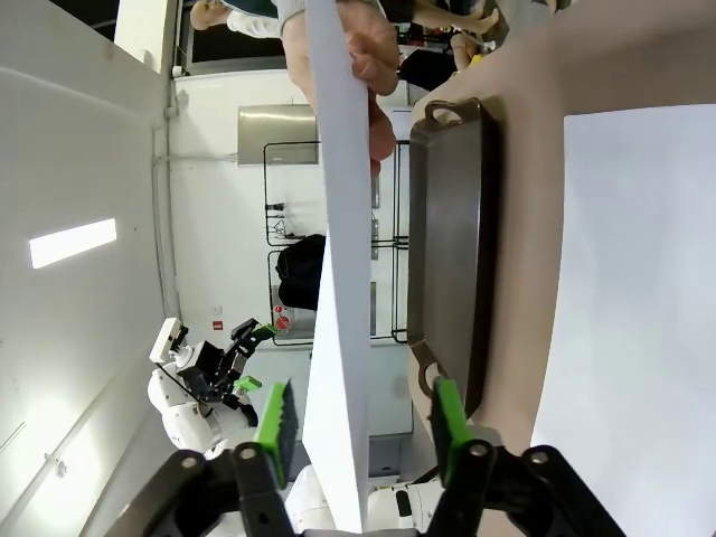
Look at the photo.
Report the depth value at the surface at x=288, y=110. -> 3942 millimeters
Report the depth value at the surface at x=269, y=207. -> 4178 millimeters
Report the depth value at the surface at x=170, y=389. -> 597 millimeters
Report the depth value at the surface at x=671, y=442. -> 168 millimeters
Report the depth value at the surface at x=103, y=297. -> 2742 millimeters
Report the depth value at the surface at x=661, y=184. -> 180 millimeters
